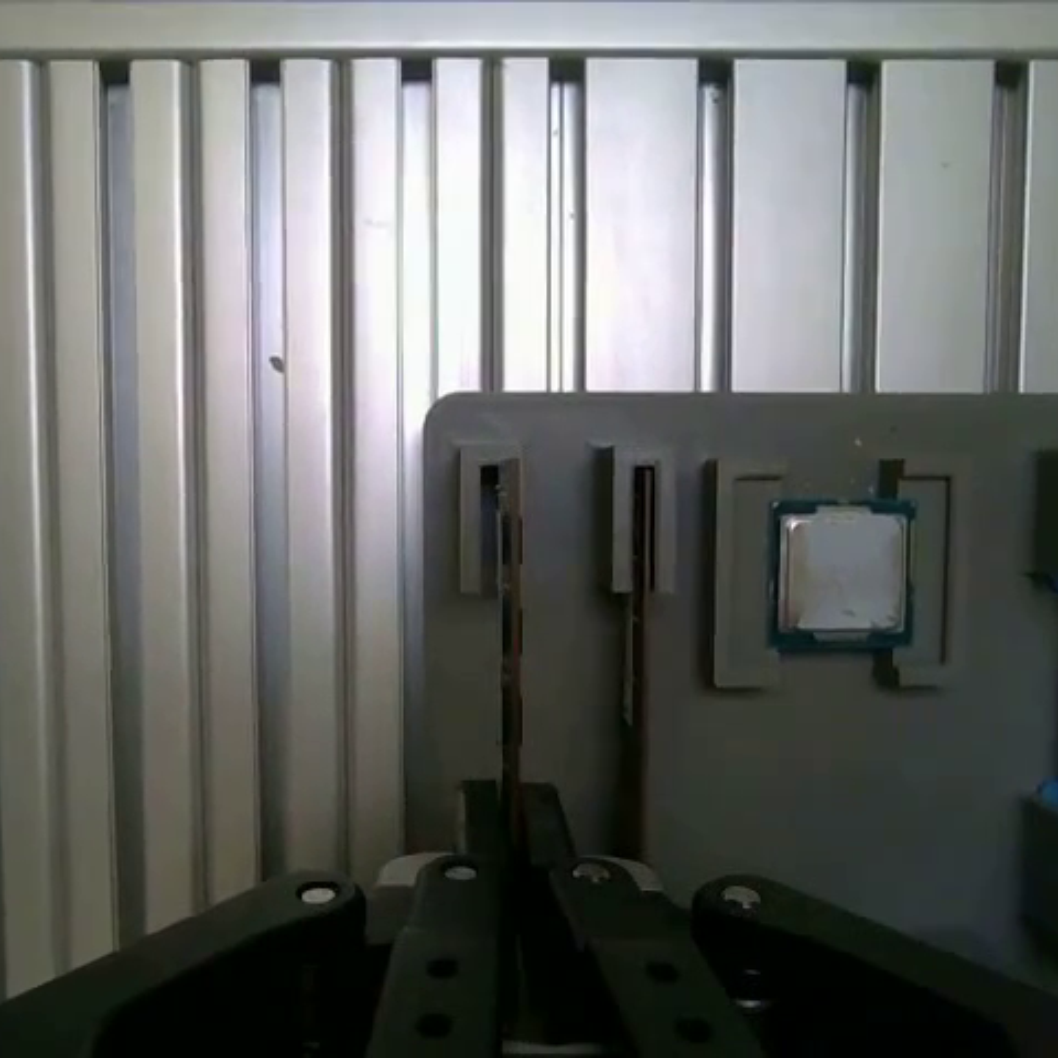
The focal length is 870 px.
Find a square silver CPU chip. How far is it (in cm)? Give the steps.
Location: (843, 594)
Edges: (841, 503), (841, 646)
Span in the image = 646 - 503 = 143 px
Physical span ≈ 3.6 cm
Distance from the camera = focal length × physical span / span in the image = 870 × 3.6 / 143 = 21.9 cm
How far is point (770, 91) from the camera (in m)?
0.227
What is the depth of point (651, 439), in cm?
22.3
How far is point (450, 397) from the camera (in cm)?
22.5
